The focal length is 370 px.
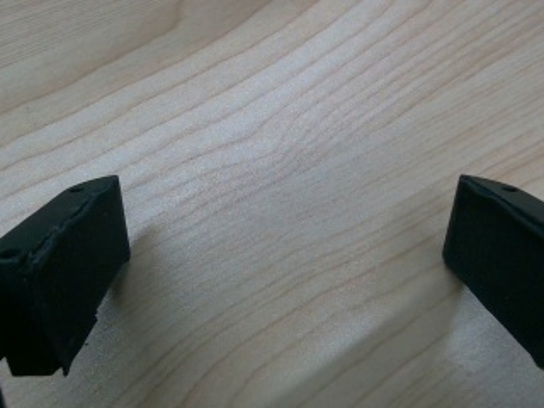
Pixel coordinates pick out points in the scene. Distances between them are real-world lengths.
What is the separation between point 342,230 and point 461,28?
0.093 metres

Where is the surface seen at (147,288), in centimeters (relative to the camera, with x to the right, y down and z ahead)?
(-3.2, 2.2, 9.4)

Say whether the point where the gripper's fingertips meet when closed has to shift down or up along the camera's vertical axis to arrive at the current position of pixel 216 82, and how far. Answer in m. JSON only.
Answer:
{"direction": "up", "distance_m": 0.042}

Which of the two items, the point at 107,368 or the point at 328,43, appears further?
the point at 328,43

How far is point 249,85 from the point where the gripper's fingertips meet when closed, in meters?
0.044

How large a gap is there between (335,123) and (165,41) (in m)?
0.066

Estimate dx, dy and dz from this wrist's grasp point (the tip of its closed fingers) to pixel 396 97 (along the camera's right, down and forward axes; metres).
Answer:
(0.034, -0.037, 0.010)

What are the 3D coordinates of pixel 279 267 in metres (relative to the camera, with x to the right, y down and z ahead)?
(0.002, 0.017, 0.098)

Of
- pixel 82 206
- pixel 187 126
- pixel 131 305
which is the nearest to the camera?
pixel 82 206

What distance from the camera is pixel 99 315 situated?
0.300 ft

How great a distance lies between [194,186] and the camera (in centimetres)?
10.6

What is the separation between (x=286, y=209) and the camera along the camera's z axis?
10.4 centimetres

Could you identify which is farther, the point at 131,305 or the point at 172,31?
the point at 172,31

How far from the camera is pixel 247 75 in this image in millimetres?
123

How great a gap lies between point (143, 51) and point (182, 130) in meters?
0.036

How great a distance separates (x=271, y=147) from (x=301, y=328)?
0.174ft

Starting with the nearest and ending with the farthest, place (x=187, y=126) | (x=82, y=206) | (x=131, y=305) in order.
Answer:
(x=82, y=206) < (x=131, y=305) < (x=187, y=126)

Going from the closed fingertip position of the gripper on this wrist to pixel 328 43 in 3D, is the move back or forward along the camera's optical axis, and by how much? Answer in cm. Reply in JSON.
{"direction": "forward", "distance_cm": 1.8}

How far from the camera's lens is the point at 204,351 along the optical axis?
89 mm

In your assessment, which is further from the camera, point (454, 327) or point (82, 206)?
point (454, 327)

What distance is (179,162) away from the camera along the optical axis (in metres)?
0.109

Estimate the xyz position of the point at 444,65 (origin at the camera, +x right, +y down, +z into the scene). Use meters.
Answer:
(0.059, -0.048, 0.128)

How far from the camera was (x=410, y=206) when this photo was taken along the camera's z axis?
10.6 centimetres

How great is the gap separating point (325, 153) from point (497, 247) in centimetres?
5.3

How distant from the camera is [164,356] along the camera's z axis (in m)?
0.088

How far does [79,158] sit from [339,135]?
0.079m

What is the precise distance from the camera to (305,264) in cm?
9.8
